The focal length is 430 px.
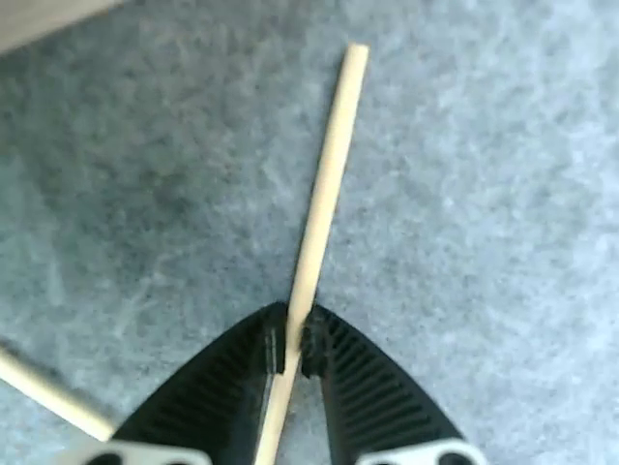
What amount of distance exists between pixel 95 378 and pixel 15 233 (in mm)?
55

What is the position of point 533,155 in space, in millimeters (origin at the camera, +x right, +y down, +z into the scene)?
(58, -21, 118)

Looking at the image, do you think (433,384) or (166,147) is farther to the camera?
(433,384)

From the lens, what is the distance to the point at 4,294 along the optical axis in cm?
13.4

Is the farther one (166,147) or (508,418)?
(508,418)

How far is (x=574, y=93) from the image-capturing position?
112mm

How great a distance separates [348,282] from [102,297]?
0.253ft

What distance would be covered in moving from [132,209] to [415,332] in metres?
0.094

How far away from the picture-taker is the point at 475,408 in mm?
150

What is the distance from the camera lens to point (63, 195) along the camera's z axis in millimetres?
124

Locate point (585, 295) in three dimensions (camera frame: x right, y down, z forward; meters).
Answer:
(0.081, 0.019, 0.134)

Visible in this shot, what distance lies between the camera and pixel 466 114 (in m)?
0.114

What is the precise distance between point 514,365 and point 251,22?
0.424ft

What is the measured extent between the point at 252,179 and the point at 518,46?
0.253 ft

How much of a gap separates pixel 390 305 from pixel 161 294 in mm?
72

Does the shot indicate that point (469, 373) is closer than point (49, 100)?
No

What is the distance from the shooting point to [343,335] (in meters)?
0.109

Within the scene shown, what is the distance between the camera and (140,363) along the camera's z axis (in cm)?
14.7

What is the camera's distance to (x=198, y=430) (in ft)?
0.266

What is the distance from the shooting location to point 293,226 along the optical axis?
5.21 inches

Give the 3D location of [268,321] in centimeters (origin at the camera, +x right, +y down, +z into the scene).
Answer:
(-1.4, 2.3, 11.4)
